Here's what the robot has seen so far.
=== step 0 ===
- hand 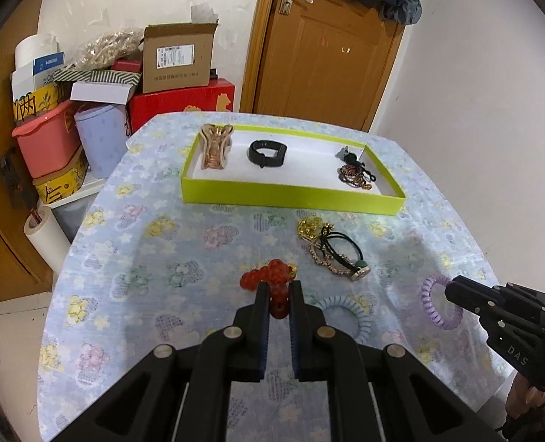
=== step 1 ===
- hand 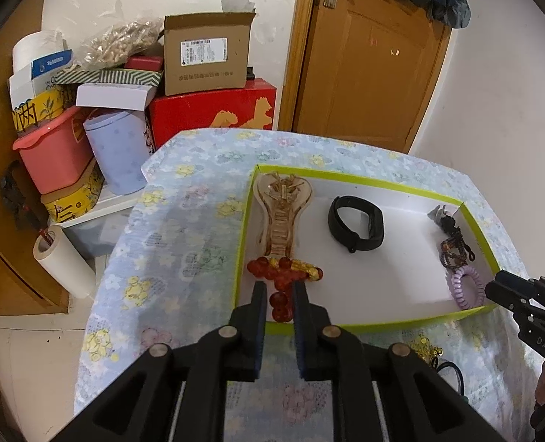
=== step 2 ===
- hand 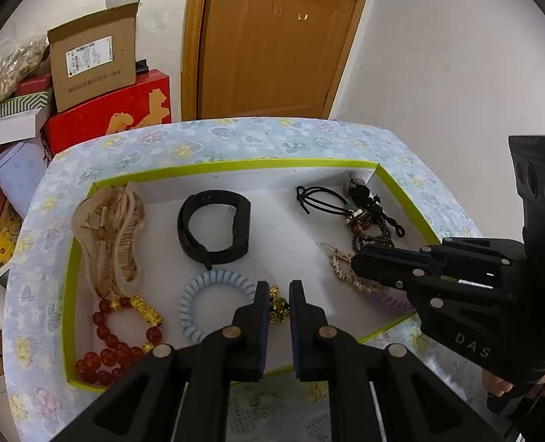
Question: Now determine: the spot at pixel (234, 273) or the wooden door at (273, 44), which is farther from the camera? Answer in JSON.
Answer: {"value": "wooden door at (273, 44)"}

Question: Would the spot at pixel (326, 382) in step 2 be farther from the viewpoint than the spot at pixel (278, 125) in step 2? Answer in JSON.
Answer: {"value": false}

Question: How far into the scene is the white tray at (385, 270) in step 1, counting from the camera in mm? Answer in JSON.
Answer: {"value_mm": 184}

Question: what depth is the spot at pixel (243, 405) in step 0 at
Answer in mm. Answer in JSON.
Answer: {"value_mm": 114}

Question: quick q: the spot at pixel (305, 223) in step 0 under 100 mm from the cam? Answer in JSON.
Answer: {"value": false}

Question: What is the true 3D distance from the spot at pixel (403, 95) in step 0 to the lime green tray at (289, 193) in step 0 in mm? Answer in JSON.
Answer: {"value_mm": 1453}

